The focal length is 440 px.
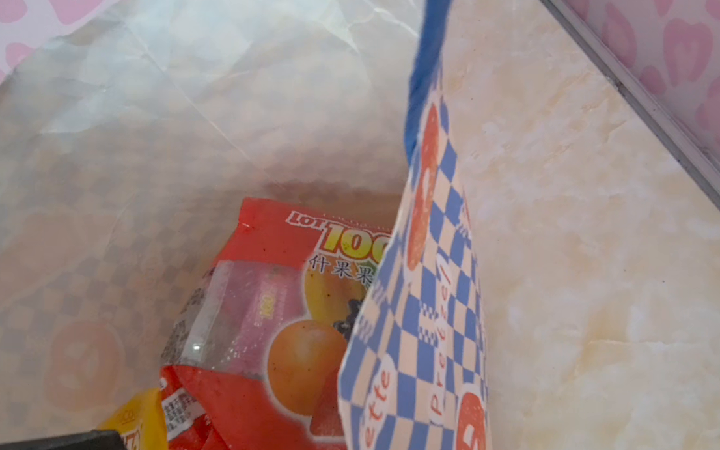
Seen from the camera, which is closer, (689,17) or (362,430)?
(362,430)

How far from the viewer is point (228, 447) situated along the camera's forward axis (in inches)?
5.98

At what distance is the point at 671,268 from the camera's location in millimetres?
329

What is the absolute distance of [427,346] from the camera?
130mm

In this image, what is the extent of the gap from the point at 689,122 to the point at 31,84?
0.504m

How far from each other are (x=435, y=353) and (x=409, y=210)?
48mm

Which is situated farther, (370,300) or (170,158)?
(170,158)

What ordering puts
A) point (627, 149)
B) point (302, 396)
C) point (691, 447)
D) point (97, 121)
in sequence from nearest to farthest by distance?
point (302, 396) < point (97, 121) < point (691, 447) < point (627, 149)

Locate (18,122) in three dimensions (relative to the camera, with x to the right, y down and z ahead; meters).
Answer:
(-0.139, -0.038, 0.180)

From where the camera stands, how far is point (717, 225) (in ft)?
1.095

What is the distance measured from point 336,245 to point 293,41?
8.4cm

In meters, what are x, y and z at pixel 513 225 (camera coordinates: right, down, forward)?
(0.133, 0.002, 0.381)

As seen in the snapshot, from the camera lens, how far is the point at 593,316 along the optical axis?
0.330m

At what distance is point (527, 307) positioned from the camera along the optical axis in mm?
346

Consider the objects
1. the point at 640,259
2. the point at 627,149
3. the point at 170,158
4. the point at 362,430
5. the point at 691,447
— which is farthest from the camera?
the point at 627,149

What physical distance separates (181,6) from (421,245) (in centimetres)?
11.8

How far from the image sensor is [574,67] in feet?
1.424

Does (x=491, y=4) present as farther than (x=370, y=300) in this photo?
Yes

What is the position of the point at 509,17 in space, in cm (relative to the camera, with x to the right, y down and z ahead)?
(15.8, -20.3, 48.6)

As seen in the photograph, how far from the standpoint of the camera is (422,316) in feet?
0.415

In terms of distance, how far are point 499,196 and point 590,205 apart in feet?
0.238

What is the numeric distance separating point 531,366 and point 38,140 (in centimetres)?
33.0

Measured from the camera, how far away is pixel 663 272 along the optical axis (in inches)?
12.99
